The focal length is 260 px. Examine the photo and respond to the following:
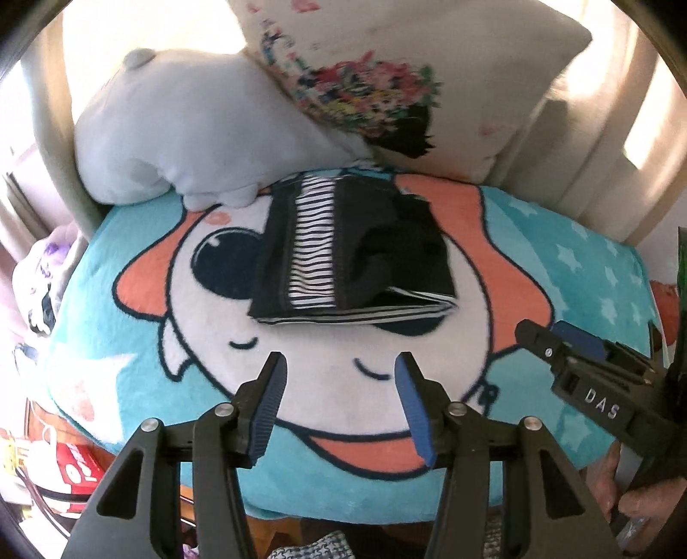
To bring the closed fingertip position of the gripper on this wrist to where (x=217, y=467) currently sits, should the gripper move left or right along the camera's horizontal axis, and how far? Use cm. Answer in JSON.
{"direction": "left", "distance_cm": 3.1}

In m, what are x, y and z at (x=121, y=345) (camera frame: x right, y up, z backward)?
(-0.229, -0.060, -0.199)

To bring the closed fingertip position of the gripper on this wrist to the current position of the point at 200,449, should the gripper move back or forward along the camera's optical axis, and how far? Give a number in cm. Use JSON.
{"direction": "back", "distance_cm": 7.5}

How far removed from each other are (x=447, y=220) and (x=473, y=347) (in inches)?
6.23

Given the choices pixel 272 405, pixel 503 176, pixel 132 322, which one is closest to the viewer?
pixel 272 405

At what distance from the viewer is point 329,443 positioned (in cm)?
18.1

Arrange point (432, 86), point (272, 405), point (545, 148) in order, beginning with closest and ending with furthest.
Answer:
point (272, 405) → point (432, 86) → point (545, 148)

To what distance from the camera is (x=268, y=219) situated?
244mm

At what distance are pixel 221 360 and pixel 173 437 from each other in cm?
15.2

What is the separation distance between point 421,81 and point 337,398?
291 millimetres

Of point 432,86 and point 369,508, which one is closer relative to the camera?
point 369,508

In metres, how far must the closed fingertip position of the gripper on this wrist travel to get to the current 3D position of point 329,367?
0.09

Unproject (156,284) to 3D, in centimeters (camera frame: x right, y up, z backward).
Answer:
(-20.0, 0.4, -23.6)

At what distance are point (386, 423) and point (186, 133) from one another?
1.124ft

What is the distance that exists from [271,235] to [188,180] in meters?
0.15

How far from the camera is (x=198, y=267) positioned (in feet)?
0.83

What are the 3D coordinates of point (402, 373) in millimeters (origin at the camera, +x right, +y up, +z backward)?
(26, -36, -106)

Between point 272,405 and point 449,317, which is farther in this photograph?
point 449,317

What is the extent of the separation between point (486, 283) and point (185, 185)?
379 millimetres

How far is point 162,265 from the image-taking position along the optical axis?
0.820 ft

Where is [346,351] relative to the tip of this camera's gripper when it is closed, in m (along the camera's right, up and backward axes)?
(0.005, -0.018, -0.087)

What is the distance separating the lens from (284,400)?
0.640 feet

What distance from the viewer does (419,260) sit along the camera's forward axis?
222 mm

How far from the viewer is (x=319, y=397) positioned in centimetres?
19.8

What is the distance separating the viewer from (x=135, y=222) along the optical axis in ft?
0.92

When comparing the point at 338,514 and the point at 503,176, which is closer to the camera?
the point at 338,514

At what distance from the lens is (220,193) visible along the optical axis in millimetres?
292
